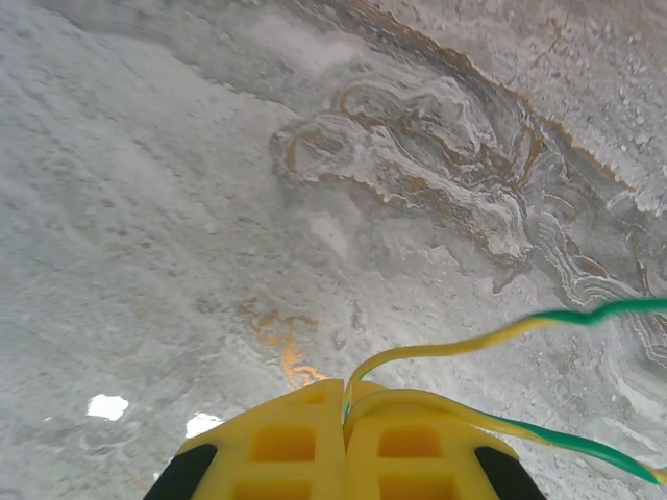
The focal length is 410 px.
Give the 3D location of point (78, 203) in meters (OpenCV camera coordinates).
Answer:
(-0.082, -0.015, 0.128)

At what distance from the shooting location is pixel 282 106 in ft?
0.451

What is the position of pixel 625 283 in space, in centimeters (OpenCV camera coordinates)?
(11.8, 1.4, 16.7)

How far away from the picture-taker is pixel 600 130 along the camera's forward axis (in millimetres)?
160

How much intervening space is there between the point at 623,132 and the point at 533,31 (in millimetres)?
55

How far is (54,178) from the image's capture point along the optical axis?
127 millimetres

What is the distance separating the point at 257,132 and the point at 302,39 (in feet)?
0.116

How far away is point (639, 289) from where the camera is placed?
0.168 meters

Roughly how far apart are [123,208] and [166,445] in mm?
81

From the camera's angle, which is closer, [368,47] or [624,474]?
[368,47]

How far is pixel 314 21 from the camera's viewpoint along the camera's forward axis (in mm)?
137

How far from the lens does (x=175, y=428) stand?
0.139 m

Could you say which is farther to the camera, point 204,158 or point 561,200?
point 561,200

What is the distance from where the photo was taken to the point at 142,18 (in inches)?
5.04

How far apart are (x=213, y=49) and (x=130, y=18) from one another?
0.026 meters

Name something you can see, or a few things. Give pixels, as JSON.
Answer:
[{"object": "yellow-green cable", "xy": [469, 343]}]

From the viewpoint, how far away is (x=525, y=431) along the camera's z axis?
16.3cm
